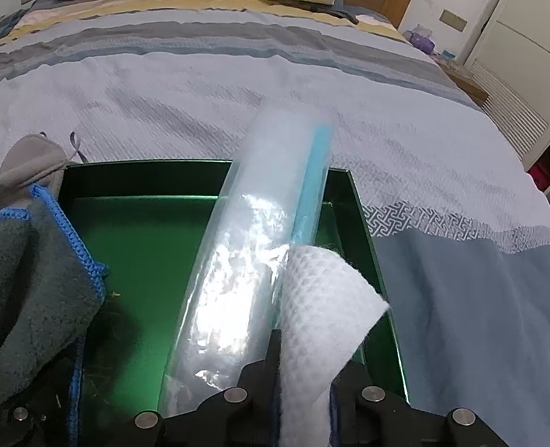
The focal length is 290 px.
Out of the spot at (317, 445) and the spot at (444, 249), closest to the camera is the spot at (317, 445).
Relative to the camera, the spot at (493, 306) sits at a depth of 16 centimetres.
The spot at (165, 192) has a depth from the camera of 18 centimetres.
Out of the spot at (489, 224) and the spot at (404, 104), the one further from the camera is the spot at (404, 104).
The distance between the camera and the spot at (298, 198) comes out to 14 centimetres.
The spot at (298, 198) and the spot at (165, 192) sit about 9 centimetres from each other.
